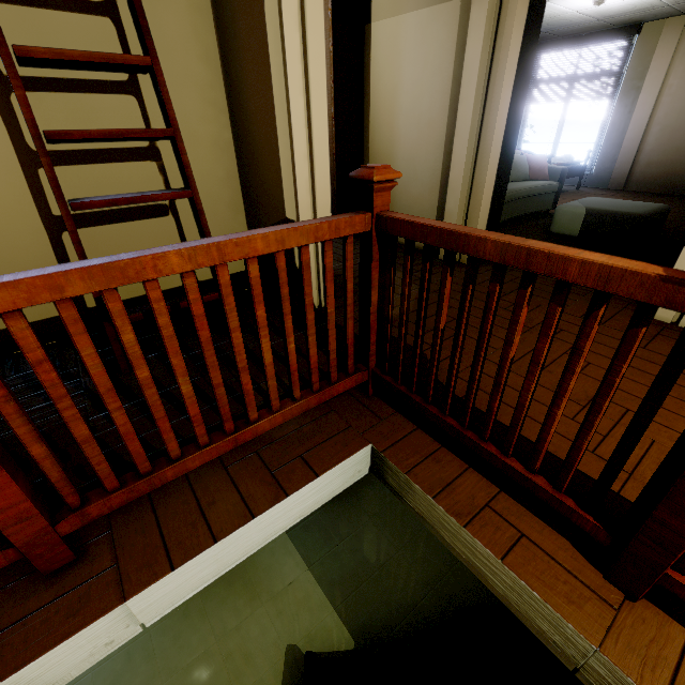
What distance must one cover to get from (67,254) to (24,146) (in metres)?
0.61

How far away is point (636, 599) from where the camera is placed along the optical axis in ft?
3.31

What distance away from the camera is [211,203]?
2.64 metres

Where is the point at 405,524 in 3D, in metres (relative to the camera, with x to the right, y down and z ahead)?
(0.78, 2.29, 4.29)

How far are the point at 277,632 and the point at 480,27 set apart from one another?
18.5 feet

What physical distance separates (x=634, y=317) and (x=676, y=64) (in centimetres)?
911

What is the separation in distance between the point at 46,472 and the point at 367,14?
15.4 feet

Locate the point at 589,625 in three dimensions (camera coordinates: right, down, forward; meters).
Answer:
(0.70, 0.80, 0.97)

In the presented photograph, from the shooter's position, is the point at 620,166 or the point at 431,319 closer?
the point at 431,319

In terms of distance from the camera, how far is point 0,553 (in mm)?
1010

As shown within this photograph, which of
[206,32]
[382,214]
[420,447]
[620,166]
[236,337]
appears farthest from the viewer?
[620,166]

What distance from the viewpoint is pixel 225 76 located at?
91.6 inches

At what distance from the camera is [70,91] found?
1.95m

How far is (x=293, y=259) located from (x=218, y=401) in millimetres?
1454

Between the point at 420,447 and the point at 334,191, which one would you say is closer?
the point at 420,447

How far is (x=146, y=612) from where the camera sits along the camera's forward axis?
1.12 m

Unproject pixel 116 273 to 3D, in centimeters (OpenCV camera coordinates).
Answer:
(-60, -18, 90)

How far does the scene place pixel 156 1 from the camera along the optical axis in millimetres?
2014

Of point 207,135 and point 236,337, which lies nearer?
point 236,337

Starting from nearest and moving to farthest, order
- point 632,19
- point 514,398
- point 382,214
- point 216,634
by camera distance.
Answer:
point 382,214
point 514,398
point 216,634
point 632,19

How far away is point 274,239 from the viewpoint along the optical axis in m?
1.14

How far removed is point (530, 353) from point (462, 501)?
1.22 m

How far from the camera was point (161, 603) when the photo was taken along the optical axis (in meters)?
1.14
